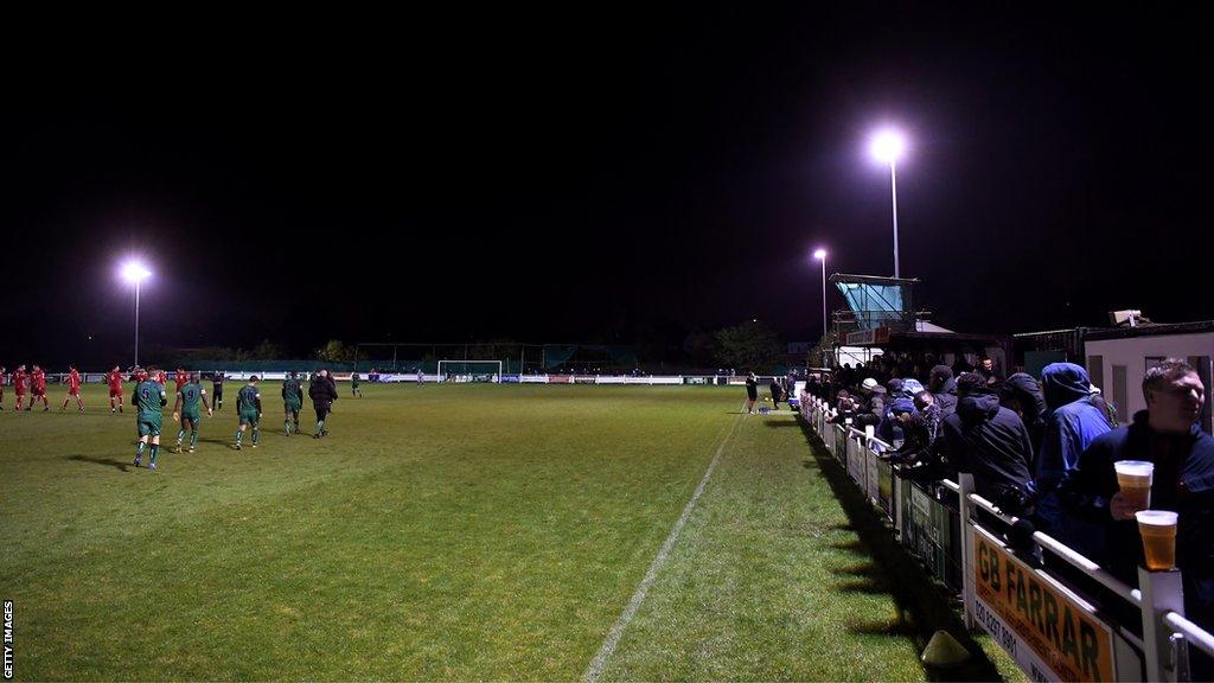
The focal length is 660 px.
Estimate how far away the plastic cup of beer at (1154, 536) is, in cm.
233.0
